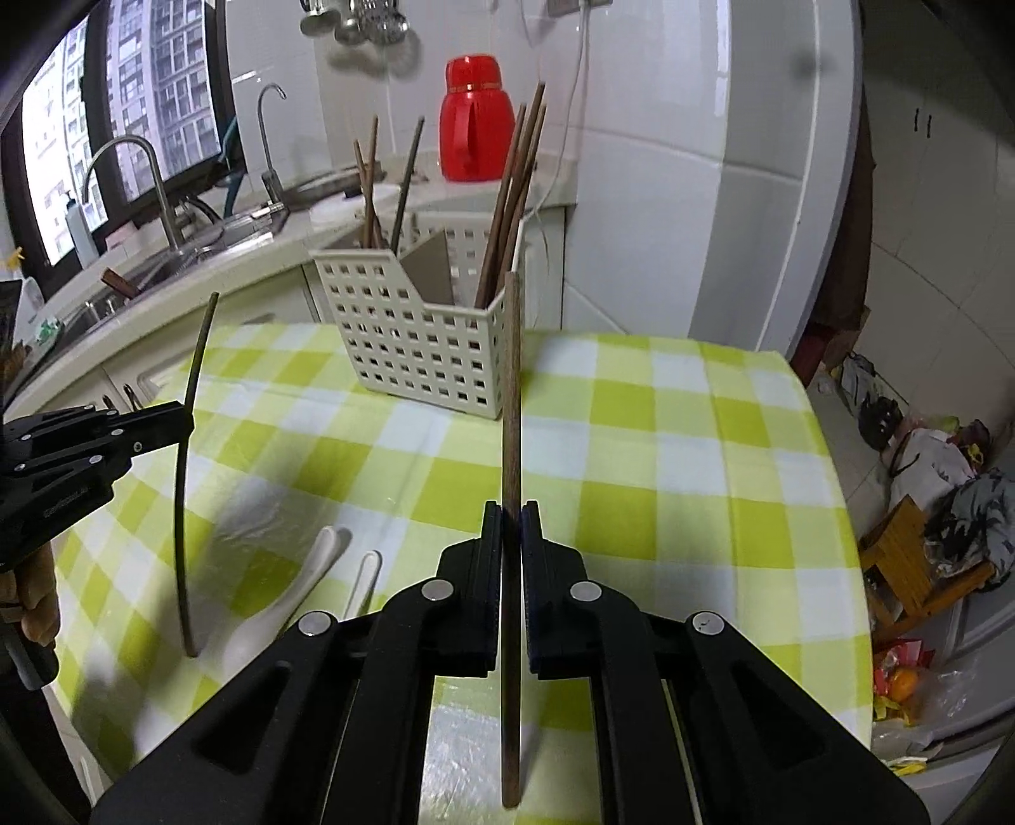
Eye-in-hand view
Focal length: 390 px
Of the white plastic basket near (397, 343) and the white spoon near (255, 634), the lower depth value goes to the white spoon.
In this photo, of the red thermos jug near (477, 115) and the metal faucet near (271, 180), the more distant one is the metal faucet.
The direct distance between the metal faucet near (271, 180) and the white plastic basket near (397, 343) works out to 766 mm.
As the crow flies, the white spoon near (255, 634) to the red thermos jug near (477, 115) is 686 mm.
